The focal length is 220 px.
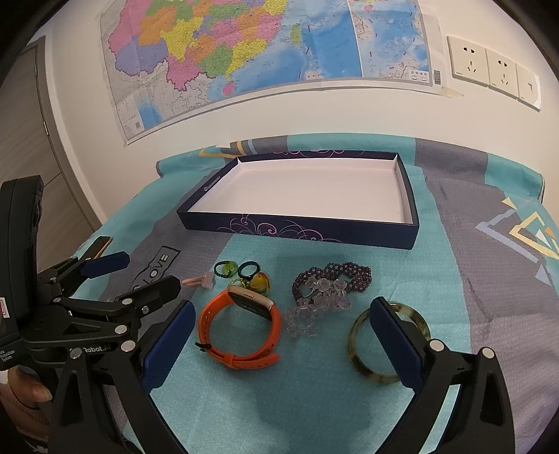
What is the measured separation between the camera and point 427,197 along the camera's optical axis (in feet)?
0.785

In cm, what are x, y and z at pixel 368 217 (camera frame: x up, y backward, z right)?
(2.8, -23.3, 10.1)

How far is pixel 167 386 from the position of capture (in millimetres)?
127

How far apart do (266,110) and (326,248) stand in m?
0.340

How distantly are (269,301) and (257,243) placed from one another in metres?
0.097

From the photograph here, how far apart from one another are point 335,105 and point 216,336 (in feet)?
1.348

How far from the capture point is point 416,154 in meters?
0.316

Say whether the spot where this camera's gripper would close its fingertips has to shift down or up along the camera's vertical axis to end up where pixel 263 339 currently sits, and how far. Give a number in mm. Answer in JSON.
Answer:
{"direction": "down", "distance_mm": 39}

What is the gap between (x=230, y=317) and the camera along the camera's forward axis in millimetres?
172

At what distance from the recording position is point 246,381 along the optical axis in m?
0.128

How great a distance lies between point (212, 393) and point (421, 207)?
29.4cm

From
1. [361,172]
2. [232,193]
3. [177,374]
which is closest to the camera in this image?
[177,374]

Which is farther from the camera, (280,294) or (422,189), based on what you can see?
(422,189)

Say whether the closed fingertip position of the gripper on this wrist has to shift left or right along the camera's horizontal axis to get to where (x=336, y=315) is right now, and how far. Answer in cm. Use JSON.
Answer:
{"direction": "right", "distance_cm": 4.2}

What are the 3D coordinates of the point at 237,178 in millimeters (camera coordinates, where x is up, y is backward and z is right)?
(118, -383, -81)

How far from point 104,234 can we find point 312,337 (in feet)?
1.539

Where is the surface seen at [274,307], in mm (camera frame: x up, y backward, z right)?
(-48, -150, -5)

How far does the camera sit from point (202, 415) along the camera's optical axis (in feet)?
0.354

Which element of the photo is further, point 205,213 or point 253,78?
point 253,78

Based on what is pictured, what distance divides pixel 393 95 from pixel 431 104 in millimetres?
75

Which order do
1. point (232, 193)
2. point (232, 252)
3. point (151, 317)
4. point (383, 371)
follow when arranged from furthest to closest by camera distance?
1. point (232, 193)
2. point (232, 252)
3. point (151, 317)
4. point (383, 371)

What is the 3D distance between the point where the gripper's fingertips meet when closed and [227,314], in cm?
7.2

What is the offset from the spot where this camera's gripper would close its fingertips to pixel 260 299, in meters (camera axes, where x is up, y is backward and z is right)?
(-0.007, -0.025, -0.017)

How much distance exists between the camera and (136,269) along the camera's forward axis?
24.6 cm

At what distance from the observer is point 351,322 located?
0.487 feet

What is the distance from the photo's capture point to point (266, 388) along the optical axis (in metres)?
0.122

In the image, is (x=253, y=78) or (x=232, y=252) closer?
(x=232, y=252)
